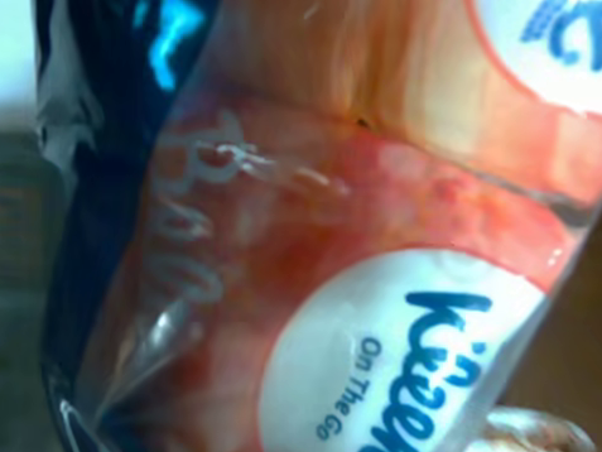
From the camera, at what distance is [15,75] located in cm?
38.7

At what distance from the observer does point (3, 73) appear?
0.385m

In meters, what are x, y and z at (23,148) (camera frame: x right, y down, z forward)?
(-0.346, -0.097, 0.476)

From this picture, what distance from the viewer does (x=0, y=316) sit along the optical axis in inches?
15.89

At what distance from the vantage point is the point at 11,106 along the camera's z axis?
429mm

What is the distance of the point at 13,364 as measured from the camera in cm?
38.6

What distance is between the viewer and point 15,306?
0.408 m

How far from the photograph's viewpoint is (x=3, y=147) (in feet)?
1.558

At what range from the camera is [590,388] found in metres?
0.446

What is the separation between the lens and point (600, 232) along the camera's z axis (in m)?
0.524
